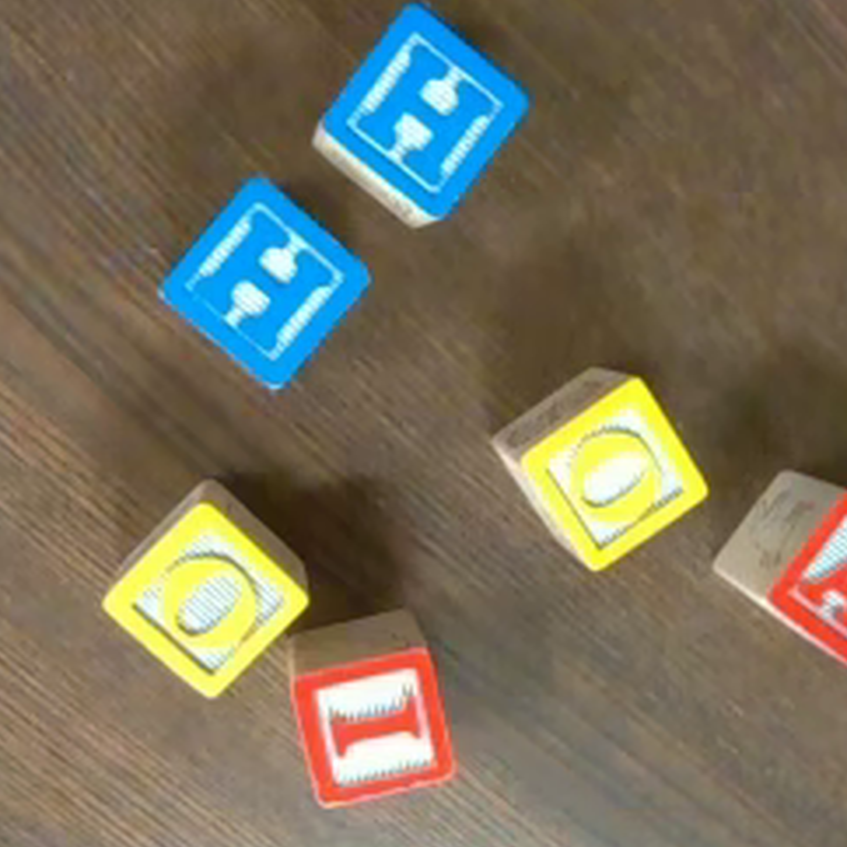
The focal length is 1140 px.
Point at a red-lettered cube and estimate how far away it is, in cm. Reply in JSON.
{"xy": [369, 694], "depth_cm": 23.6}
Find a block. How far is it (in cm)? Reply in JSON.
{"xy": [211, 586], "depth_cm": 22.9}
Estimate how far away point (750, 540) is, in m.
0.265
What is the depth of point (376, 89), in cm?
21.7
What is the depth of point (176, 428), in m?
0.253
